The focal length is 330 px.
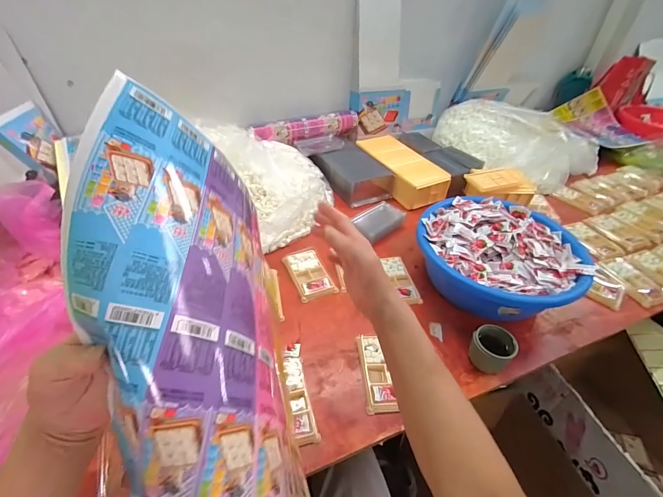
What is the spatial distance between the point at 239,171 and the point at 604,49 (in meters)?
1.540

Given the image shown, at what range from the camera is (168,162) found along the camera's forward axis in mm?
268

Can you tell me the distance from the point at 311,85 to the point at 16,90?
2.542ft

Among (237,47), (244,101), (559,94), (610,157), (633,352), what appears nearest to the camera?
(633,352)

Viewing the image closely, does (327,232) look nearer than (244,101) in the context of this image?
Yes

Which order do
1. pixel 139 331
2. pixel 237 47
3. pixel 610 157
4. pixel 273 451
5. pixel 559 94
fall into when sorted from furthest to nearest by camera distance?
pixel 559 94, pixel 610 157, pixel 237 47, pixel 273 451, pixel 139 331

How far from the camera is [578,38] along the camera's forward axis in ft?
4.315

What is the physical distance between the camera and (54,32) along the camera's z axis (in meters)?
0.789

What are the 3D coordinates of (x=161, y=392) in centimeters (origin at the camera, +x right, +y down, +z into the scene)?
(-10.6, 9.0, 20.9)

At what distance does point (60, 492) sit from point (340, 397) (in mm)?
362

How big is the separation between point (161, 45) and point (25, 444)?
3.249ft

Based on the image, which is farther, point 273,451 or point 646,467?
point 646,467

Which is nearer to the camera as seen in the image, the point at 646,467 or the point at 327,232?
the point at 327,232

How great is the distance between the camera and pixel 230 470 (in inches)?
8.45

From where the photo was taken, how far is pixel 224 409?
227 mm

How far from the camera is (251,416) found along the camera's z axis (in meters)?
0.242

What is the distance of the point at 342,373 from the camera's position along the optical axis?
571 millimetres

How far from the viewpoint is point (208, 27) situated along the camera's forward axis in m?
0.922

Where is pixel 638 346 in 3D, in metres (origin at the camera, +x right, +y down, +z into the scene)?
(0.734, 0.234, 0.799)

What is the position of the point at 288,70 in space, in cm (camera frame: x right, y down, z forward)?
(-13.9, -57.3, 107.2)

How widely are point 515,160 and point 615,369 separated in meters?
0.629

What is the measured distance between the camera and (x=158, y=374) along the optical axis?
0.211 metres

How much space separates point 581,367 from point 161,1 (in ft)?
5.084
